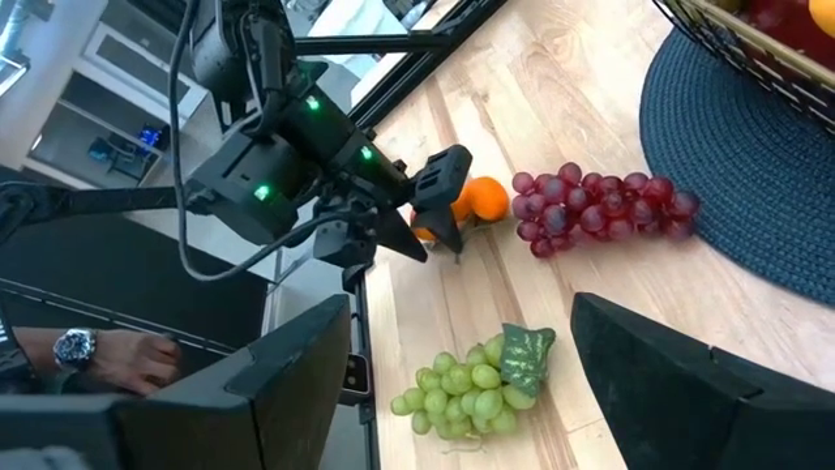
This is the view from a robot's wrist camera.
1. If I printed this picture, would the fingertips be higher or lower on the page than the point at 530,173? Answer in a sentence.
The fingertips are lower in the picture.
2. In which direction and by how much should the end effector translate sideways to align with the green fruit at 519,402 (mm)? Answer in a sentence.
I need to move sideways to line up with the green fruit at 519,402, and the move is 59 mm to the right.
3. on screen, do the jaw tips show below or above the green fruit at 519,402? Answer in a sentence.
In the 2D image, the jaw tips are above the green fruit at 519,402.
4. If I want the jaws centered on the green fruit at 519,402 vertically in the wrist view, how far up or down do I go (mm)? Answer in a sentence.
Looking through the wrist camera, the vertical separation between the gripper's forward line and the green fruit at 519,402 is 153 mm down.
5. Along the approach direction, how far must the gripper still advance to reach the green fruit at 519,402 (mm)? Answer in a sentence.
The axial distance from the jaws to the green fruit at 519,402 is 136 mm.
